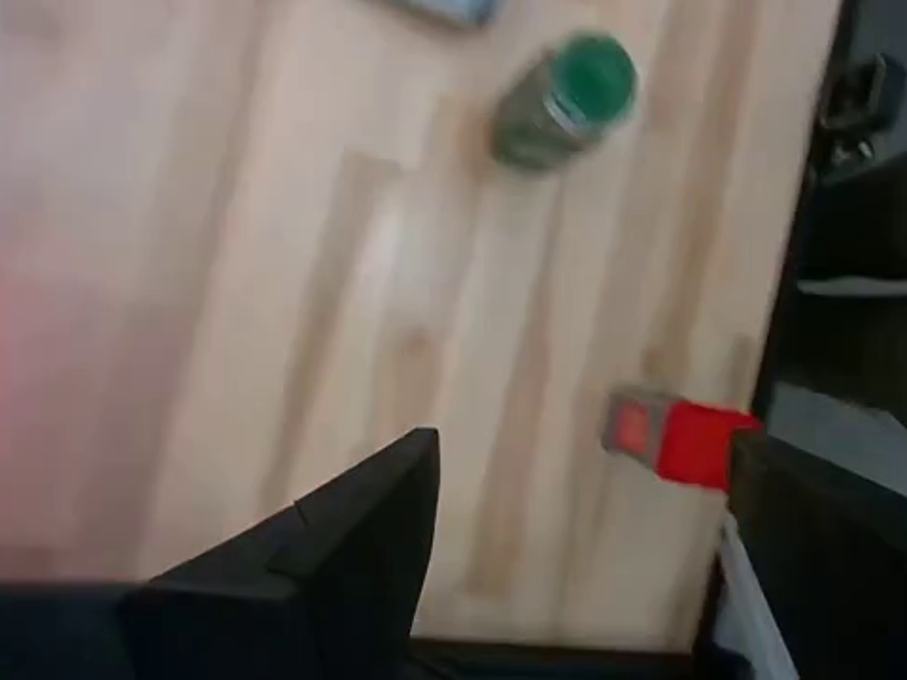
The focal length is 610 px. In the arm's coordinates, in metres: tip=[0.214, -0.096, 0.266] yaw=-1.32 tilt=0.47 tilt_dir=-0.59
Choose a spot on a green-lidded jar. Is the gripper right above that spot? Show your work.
Green-lidded jar: at (569, 99)
Going straight down, the gripper lands at: (386, 360)
Error right in the image: about 0.071 m
Error up in the image: about 0.126 m
Image right, in the arm's axes = (cos(yaw), sin(yaw)) = (cos(-1.32), sin(-1.32)) = (0.248, -0.969)
Image up, in the arm's axes = (-sin(yaw), cos(yaw)) = (0.969, 0.248)
Move = error right * image right + error up * image up = 0.071 * (0.248, -0.969) + 0.126 * (0.969, 0.248) = (0.140, -0.038) m
New position = tip + move = (0.214, -0.096) + (0.140, -0.038) = (0.354, -0.134) m
Distance to move = sqrt(0.140^2 + (-0.038)^2) = 0.145 m
Lined up (within 0.02 m)? 0.145 >= 0.02, so no
